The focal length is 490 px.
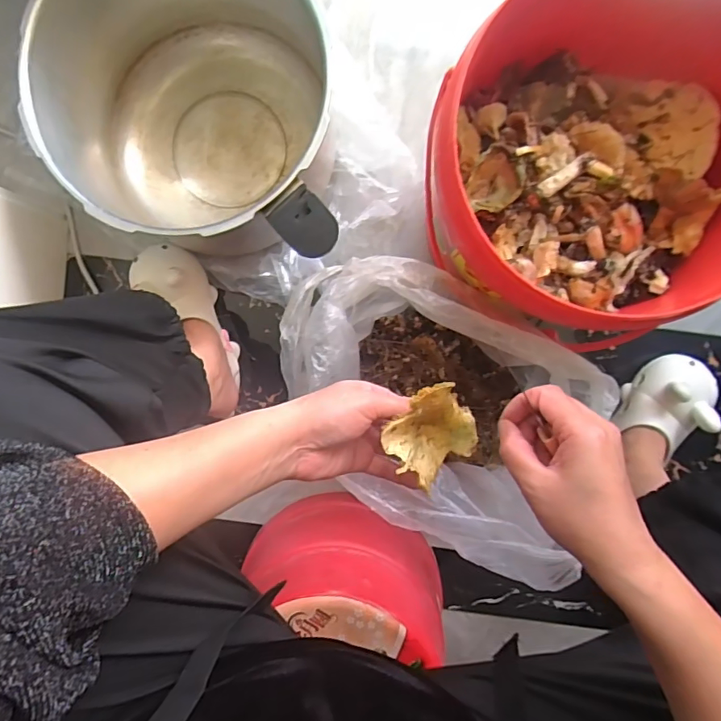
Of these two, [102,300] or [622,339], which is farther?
[622,339]

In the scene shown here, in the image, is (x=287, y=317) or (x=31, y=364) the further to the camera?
(x=287, y=317)

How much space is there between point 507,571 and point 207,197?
65.8cm

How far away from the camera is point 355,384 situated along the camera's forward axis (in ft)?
1.28

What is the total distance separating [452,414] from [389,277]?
20.4 centimetres

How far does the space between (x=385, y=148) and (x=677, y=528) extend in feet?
1.95

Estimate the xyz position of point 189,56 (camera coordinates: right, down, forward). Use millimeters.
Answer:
(-244, -436, 703)

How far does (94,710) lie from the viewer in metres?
0.32

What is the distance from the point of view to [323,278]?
57.1cm

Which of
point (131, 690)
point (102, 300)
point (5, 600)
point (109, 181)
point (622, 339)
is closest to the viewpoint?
point (5, 600)

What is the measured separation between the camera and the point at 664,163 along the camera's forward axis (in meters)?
0.52

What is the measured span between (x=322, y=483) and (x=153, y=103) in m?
0.63

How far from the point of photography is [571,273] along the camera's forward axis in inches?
21.06

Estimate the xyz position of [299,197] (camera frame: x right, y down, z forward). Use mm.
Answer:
(-68, -181, 545)

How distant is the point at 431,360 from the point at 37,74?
582 mm

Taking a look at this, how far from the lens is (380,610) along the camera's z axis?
51.4cm

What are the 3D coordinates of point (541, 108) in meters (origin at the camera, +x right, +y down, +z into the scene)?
(0.196, -0.273, 0.531)

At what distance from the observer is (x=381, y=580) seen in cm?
55.7

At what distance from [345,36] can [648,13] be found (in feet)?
1.31

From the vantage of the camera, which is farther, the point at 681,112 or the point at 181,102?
the point at 181,102

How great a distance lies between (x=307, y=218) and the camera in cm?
55.1

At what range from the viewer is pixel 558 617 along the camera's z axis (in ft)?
2.50

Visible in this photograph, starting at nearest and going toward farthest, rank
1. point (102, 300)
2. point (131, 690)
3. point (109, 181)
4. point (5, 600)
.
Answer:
point (5, 600) < point (131, 690) < point (102, 300) < point (109, 181)
